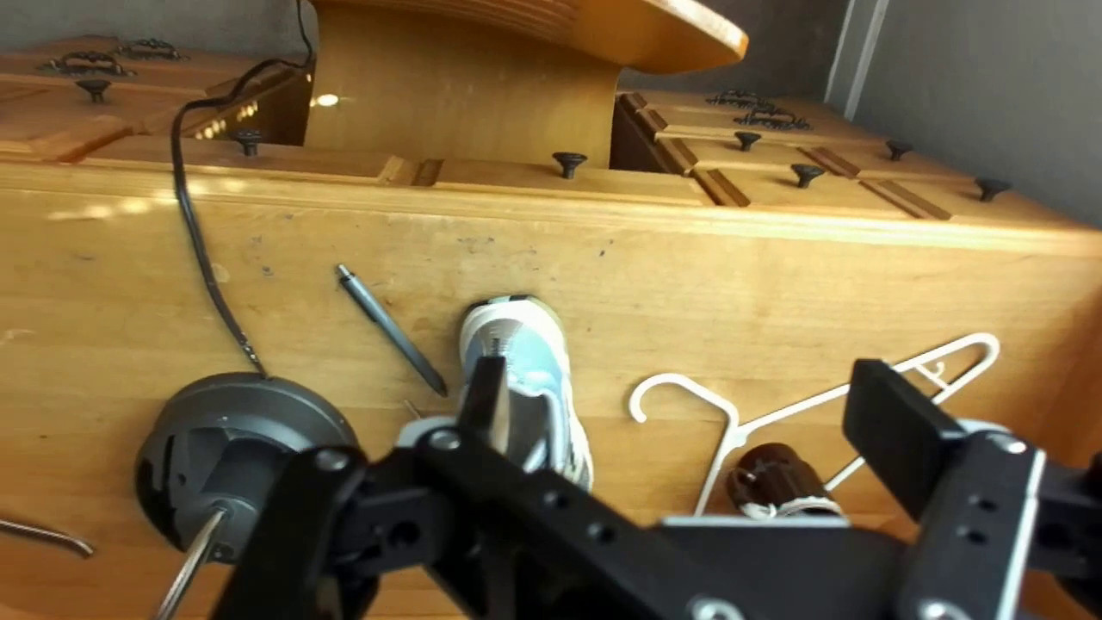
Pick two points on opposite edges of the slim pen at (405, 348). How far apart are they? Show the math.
True size ≈ 14.1 cm
Endpoints: (336, 265), (446, 396)
Size in the image = √((446 - 336)² + (396 - 265)²) = 171 px
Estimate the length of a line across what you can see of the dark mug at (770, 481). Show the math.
True size ≈ 8.4 cm
Endpoints: (723, 482), (821, 480)
Size in the image = √((821 - 723)² + (482 - 480)²) = 98 px
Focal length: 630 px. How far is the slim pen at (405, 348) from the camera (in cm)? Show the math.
Depth = focal length × true size / size in the image = 630 × 14.1 / 171 = 51.9 cm
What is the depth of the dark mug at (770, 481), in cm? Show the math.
Depth = focal length × true size / size in the image = 630 × 8.4 / 98 = 54.0 cm
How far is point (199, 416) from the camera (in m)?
0.479
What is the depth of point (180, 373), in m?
0.517
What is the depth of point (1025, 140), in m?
0.743
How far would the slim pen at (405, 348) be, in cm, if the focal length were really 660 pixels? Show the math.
Depth = focal length × true size / size in the image = 660 × 14.1 / 171 = 54.4 cm
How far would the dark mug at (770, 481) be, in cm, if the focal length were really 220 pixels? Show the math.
Depth = focal length × true size / size in the image = 220 × 8.4 / 98 = 18.9 cm
